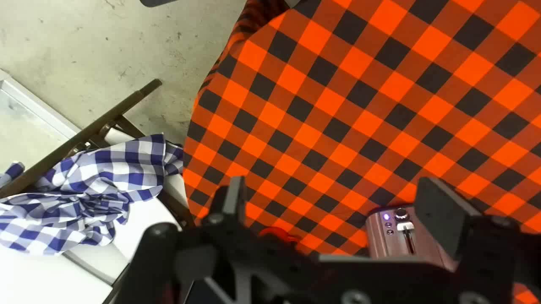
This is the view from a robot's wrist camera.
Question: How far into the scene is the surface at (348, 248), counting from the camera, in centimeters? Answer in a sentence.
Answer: The surface at (348, 248) has a depth from the camera of 74.3 cm.

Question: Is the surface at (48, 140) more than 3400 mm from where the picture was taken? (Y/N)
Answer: N.

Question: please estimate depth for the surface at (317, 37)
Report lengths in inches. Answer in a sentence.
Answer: Along the camera's viewing axis, the surface at (317, 37) is 19.8 in out.

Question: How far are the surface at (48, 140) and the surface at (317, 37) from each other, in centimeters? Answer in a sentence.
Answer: Measured in 3D, the distance from the surface at (48, 140) to the surface at (317, 37) is 178.1 cm.

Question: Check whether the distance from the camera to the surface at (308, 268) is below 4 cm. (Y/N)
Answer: N.

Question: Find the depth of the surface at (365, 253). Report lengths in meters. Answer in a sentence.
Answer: In camera coordinates, the surface at (365, 253) has a depth of 0.741 m.

